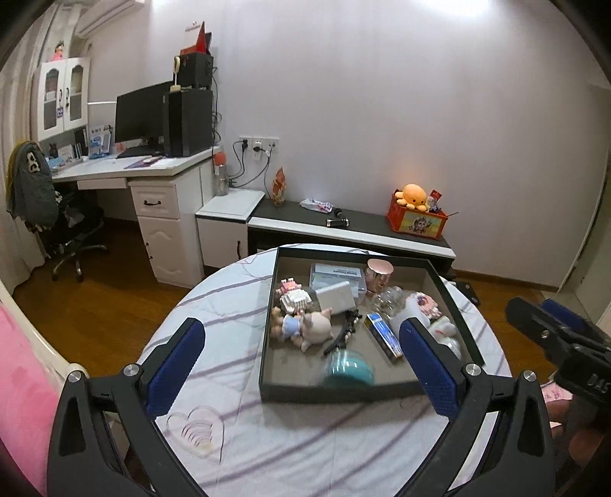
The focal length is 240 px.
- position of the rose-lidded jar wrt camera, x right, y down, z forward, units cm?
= [12.5, 3.4, 35.6]
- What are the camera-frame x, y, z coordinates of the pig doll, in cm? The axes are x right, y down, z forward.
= [0.8, 9.0, 28.0]
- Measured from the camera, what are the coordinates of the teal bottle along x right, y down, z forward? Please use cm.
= [5.1, 12.0, 21.6]
